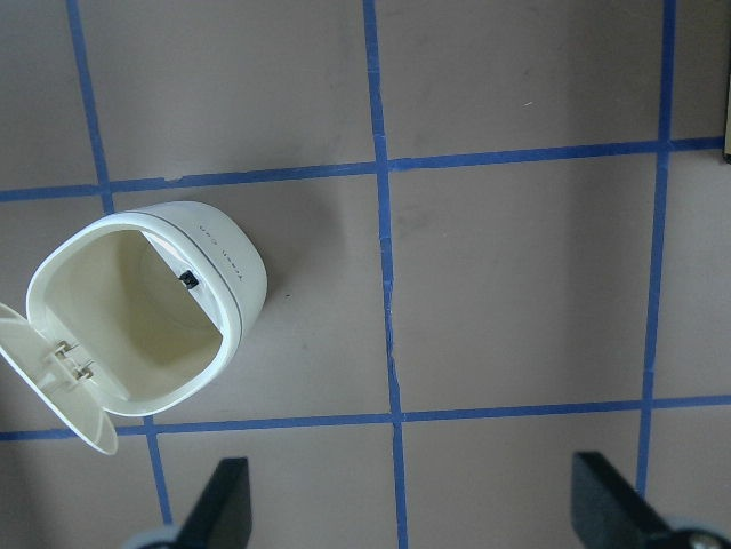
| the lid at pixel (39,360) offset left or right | left: 22.0 centimetres |
